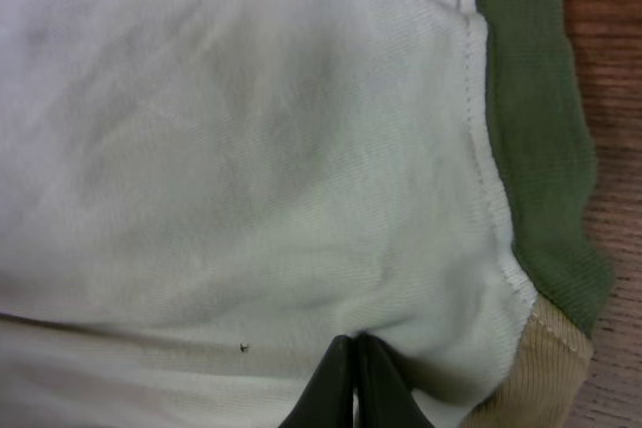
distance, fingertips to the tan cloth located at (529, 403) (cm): 4.1
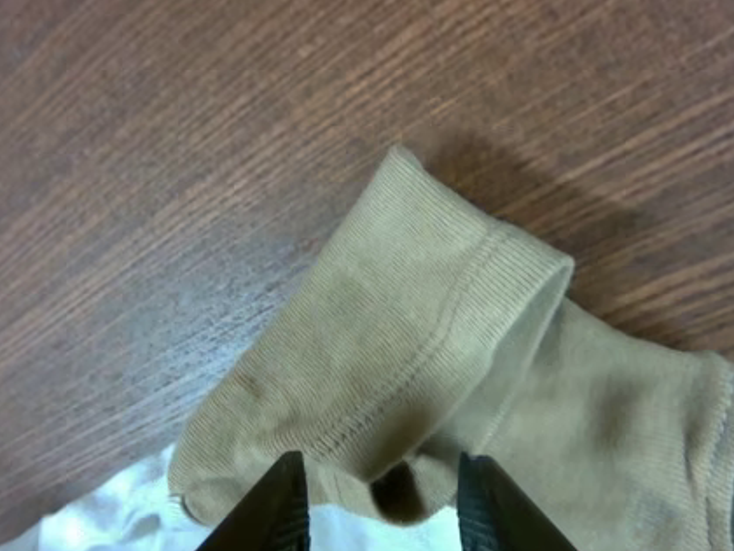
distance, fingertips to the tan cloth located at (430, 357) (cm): 2.6
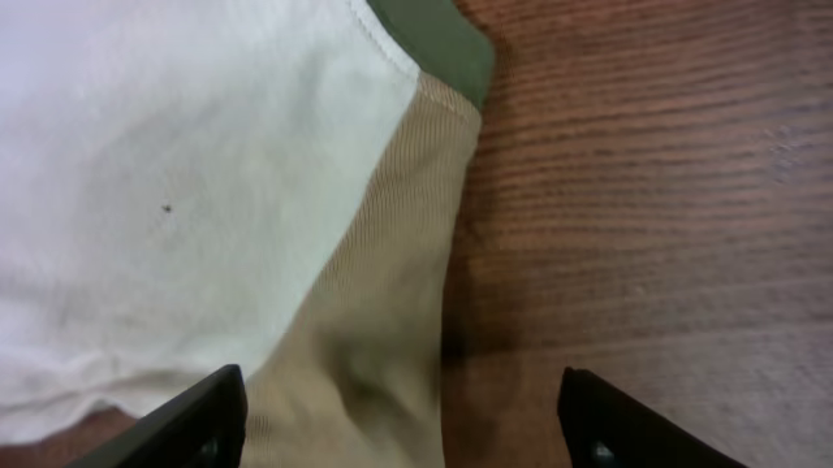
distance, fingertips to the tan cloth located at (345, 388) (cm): 3.2
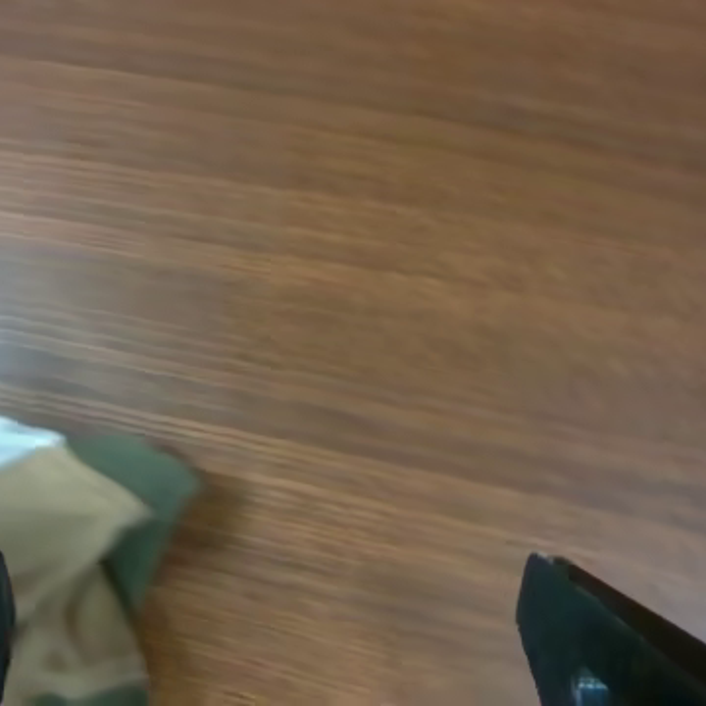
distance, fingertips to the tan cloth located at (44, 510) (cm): 13.6
